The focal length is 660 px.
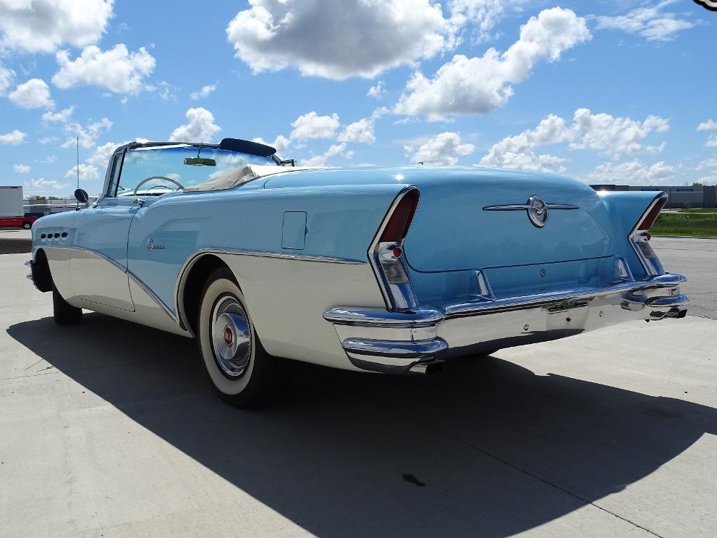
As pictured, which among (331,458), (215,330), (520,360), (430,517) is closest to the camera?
(430,517)

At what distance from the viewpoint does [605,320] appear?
3301 millimetres

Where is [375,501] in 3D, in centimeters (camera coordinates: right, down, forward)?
(6, 87, 251)

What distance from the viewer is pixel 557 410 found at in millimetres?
3534

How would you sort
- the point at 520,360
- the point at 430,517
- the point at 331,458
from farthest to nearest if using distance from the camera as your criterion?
the point at 520,360 → the point at 331,458 → the point at 430,517

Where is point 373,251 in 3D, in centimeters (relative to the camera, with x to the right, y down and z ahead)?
(6, -7, 256)

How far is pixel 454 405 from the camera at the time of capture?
3.61 meters

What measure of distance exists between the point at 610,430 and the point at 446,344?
1.23 metres

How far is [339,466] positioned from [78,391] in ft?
6.41

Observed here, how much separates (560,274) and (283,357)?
1428mm

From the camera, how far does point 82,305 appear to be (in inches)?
208

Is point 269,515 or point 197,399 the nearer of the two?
point 269,515

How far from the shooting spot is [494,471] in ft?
9.04

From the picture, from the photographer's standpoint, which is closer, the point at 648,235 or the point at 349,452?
the point at 349,452

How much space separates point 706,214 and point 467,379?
2022 inches

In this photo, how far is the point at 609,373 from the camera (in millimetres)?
4308

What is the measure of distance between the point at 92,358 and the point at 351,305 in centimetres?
291

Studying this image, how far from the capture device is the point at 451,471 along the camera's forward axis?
9.06 ft

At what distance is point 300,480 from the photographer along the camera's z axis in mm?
2681

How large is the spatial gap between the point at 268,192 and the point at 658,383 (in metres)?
2.67

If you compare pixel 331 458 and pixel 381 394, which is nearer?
pixel 331 458

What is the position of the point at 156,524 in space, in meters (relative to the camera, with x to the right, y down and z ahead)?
(-0.71, 0.90, 2.34)

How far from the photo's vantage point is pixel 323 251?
2712 mm
